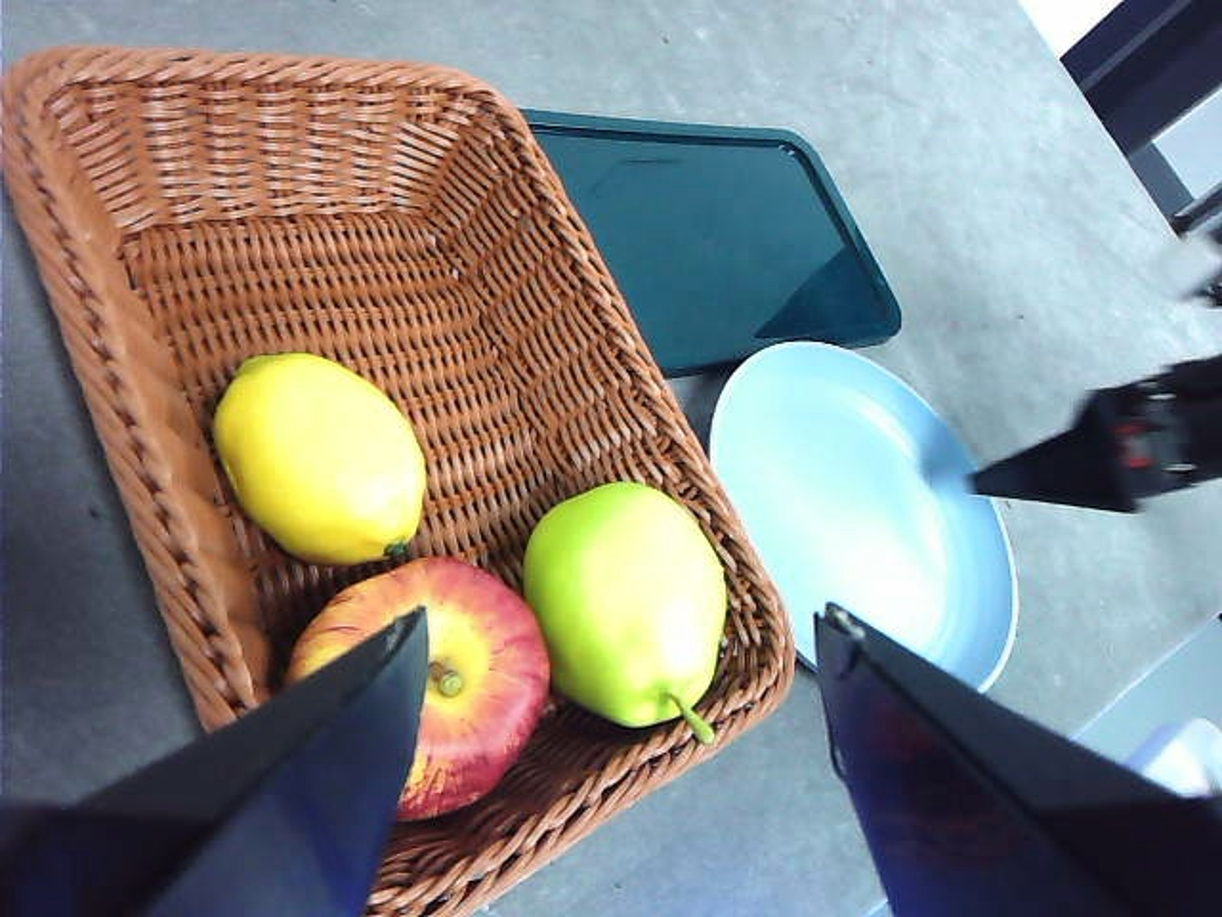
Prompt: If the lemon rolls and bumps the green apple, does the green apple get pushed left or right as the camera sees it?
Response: right

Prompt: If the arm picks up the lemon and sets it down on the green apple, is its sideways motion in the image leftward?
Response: no

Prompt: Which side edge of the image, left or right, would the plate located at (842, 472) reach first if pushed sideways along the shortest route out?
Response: right

